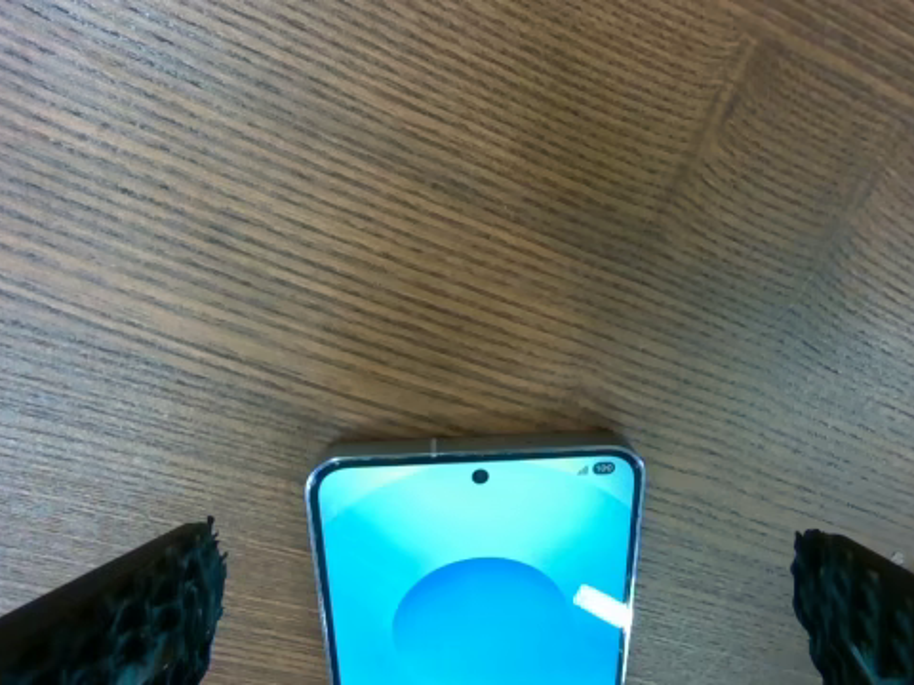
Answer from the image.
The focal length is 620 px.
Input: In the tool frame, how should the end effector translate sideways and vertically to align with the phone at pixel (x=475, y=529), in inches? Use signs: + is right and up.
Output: -0.3, -0.8
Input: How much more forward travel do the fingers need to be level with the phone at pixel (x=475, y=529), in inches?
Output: 1.2
